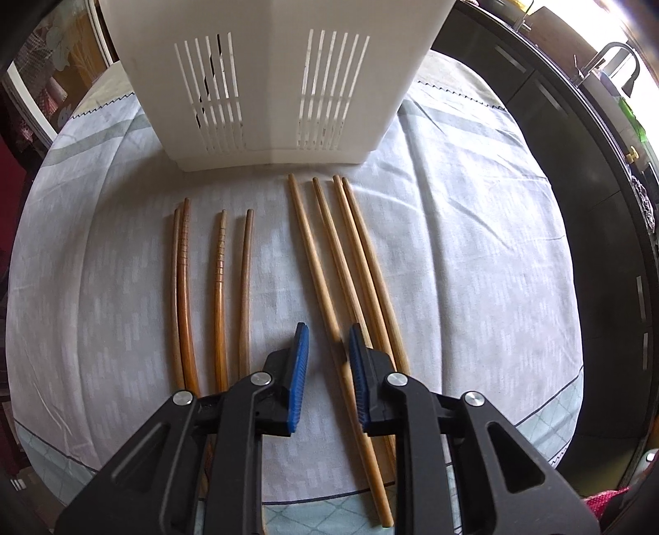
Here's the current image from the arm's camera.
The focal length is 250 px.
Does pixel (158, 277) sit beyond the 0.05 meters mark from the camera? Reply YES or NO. YES
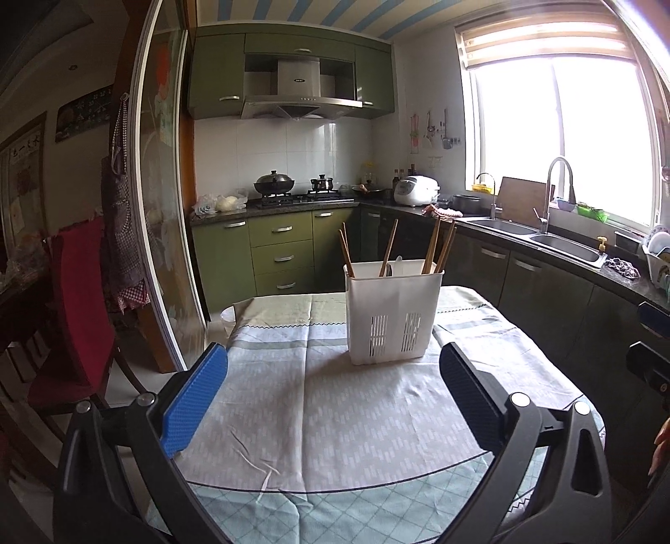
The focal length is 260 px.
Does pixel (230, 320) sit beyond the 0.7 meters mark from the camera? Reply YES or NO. YES
